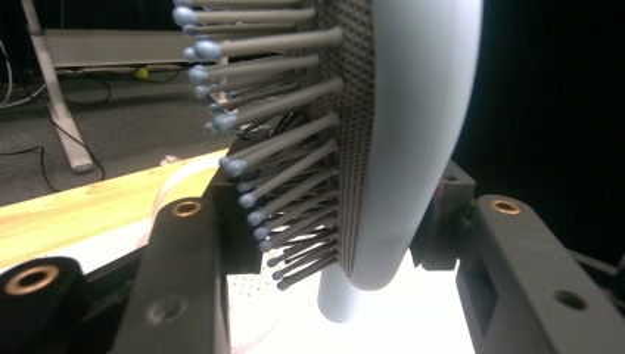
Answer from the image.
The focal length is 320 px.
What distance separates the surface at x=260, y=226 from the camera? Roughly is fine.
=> Roughly 0.08 meters.
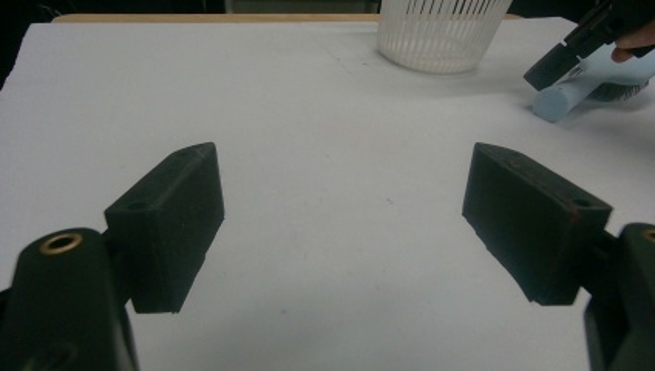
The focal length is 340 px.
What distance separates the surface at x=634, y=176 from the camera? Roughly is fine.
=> Roughly 0.26 meters.
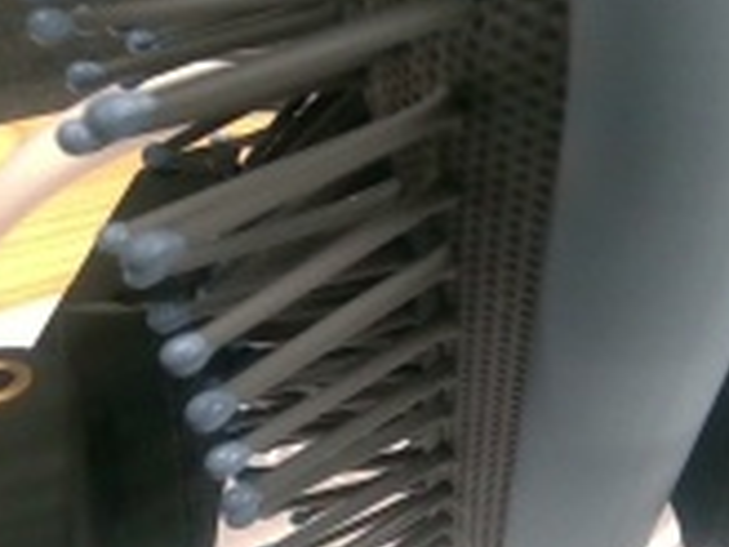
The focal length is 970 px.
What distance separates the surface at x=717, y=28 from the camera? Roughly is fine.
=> Roughly 0.05 meters.
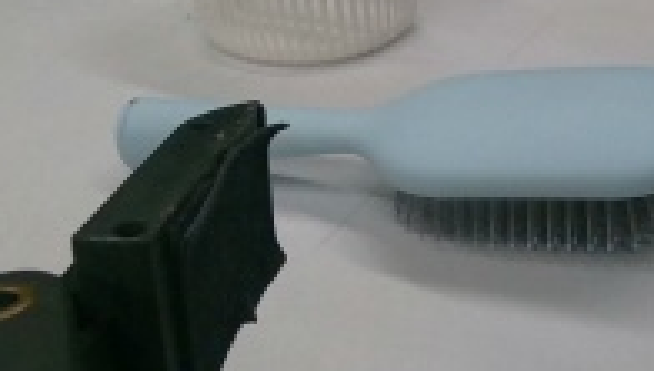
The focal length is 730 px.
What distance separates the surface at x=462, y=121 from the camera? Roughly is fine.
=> Roughly 0.23 meters.
